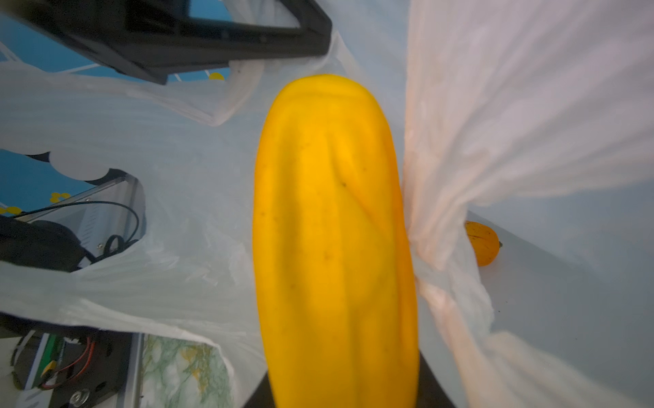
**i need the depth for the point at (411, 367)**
Relative to the camera, the point at (411, 367) sits at a depth of 6.1 cm.

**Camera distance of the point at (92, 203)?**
From the lens, the point at (92, 203) is about 44.9 cm away.

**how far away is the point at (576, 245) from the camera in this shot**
The depth of the point at (576, 245) is 25.9 cm.

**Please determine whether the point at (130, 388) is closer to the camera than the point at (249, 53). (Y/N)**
N

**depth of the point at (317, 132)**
The point at (317, 132) lies at roughly 6.4 cm from the camera.

